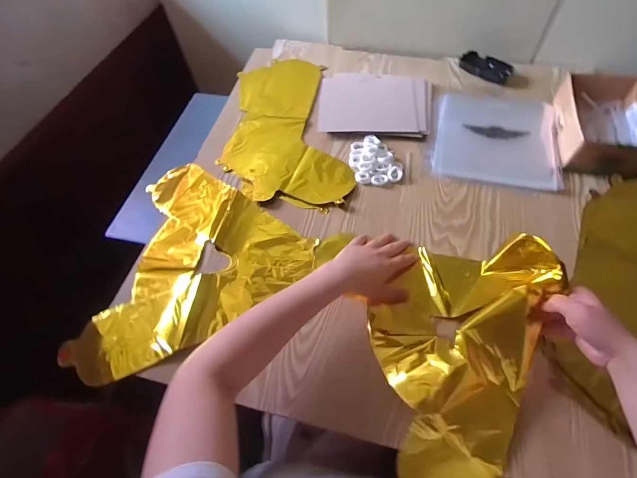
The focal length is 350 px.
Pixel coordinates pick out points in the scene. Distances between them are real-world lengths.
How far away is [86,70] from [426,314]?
3.782ft

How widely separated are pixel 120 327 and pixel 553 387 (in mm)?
599

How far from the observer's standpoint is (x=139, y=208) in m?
0.665

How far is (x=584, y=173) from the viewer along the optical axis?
61.7cm

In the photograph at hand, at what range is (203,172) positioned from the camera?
0.671m

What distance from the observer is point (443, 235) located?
0.571m

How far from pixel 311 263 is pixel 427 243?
18.7cm

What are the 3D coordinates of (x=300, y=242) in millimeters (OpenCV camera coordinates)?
(-30, 6, 574)

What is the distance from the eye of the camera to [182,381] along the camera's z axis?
0.346 meters

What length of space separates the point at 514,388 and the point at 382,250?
0.238 m

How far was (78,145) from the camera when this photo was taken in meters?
0.940

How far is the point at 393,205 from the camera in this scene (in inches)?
23.91

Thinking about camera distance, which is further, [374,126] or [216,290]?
[374,126]

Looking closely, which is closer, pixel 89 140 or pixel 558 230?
pixel 558 230

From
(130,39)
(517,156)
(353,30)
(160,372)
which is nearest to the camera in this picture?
(160,372)

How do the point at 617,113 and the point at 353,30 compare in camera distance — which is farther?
the point at 353,30

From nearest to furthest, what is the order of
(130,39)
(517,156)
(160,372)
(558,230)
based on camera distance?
(160,372) → (558,230) → (517,156) → (130,39)

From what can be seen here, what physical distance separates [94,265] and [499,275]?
90.7 centimetres

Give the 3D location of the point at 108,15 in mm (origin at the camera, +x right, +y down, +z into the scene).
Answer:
(-639, -680, 1068)

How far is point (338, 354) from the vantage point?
48.9 centimetres

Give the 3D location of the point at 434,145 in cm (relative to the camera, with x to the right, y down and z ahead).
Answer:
(22.2, -18.0, 67.1)

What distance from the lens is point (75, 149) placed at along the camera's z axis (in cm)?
92.5

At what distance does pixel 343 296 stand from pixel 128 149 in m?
0.954
